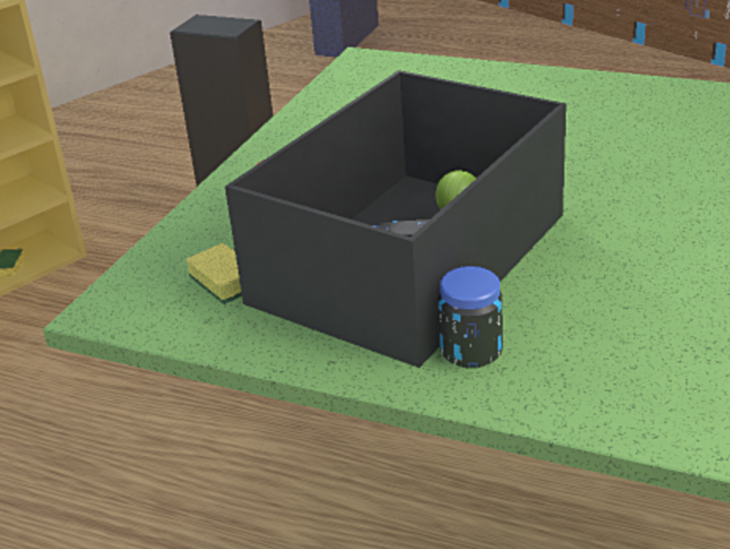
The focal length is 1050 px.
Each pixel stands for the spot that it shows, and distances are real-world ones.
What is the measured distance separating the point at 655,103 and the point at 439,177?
441mm

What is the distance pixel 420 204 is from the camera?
1.496 meters

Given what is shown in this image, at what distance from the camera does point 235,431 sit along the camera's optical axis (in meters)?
2.522

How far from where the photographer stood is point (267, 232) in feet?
4.033

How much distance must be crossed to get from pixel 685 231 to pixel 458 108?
0.349 m

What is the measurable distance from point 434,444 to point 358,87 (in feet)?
3.083

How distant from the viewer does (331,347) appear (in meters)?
1.240

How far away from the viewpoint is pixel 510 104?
139.8 centimetres

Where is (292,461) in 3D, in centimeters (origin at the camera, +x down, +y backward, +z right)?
(42.5, -242.4, -16.5)

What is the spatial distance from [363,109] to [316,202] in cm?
14.8

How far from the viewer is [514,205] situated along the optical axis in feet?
4.269

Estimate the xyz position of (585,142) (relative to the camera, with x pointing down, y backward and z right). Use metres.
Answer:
(-0.205, -1.624, 0.344)

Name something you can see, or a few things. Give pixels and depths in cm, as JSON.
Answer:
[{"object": "jar", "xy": [470, 317], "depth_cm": 114.4}, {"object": "sponge", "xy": [216, 272], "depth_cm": 133.8}]

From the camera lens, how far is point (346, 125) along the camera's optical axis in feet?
4.590

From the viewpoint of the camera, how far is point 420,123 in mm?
1503
